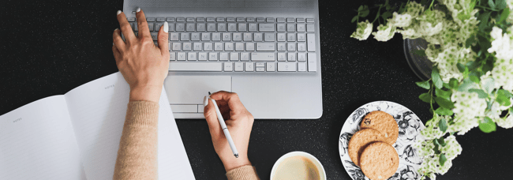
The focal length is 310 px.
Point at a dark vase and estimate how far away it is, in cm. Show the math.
Pixel: (417, 58)
Edges: (410, 39), (426, 79)
Size in pixels = √((426 - 410)² + (79 - 39)²) = 43 px
Real size ≈ 7.8 cm
Distance from the camera = focal length × real size / size in pixels = 310 × 7.8 / 43 = 56.2 cm
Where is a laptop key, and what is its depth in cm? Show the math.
Pixel: (196, 66)
Edges: (169, 65), (222, 67)
Size in pixels = √((222 - 169)² + (67 - 65)²) = 53 px
Real size ≈ 9.6 cm
Distance from the camera = focal length × real size / size in pixels = 310 × 9.6 / 53 = 56.2 cm
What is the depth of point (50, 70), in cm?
59.5
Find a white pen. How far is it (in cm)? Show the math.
Pixel: (222, 125)
Edges: (208, 92), (237, 157)
Size in pixels = √((237 - 208)² + (157 - 92)²) = 71 px
Real size ≈ 11.8 cm
Distance from the camera = focal length × real size / size in pixels = 310 × 11.8 / 71 = 51.5 cm
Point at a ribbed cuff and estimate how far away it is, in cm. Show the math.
Pixel: (142, 114)
Edges: (126, 114), (158, 114)
Size in pixels = 158 - 126 = 32 px
Real size ≈ 5.4 cm
Distance from the camera = focal length × real size / size in pixels = 310 × 5.4 / 32 = 52.3 cm
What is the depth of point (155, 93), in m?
0.54
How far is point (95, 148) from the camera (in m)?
0.54
